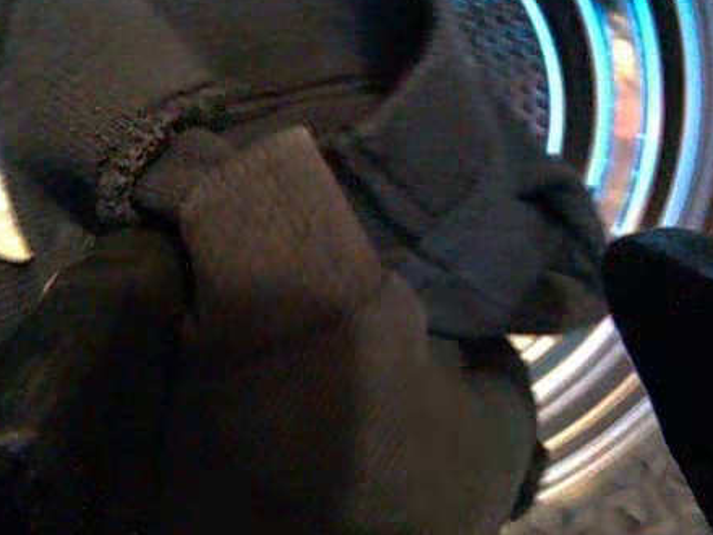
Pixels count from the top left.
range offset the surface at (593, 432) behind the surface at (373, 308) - 32.5 cm
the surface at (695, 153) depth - 47.3 cm
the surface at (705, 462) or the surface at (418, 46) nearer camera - the surface at (705, 462)
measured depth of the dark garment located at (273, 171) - 8.9 cm
